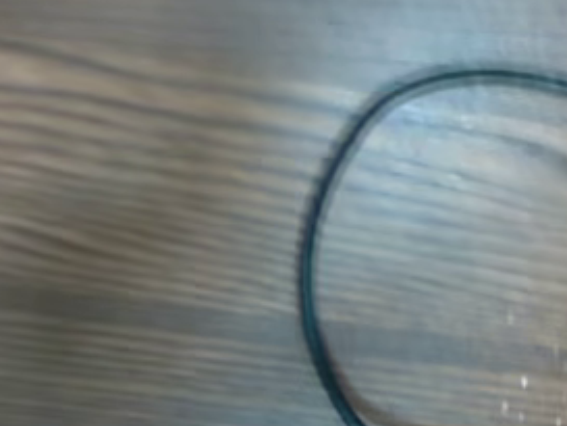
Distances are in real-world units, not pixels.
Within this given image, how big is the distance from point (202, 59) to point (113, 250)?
6.4cm

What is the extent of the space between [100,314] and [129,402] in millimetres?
30

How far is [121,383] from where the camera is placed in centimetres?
21.5

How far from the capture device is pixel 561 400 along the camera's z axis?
21.9cm

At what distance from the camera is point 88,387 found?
215 mm

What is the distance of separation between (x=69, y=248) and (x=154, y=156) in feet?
0.13

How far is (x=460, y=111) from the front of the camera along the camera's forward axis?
0.21 meters

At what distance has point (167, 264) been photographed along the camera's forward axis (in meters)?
0.21

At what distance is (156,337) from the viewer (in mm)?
214

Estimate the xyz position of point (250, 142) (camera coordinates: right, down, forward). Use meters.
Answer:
(-0.010, -0.021, 0.210)

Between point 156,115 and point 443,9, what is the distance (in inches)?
3.65

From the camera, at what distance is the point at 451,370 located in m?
0.22

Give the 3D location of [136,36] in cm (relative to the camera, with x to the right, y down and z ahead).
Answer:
(-4.3, -5.2, 20.7)

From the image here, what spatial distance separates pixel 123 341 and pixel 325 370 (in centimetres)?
6.4

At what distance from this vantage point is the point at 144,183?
210 mm

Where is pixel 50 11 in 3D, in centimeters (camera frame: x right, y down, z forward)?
(-6.7, -5.8, 20.6)

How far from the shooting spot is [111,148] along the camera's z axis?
0.686 feet

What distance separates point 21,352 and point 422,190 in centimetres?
13.5
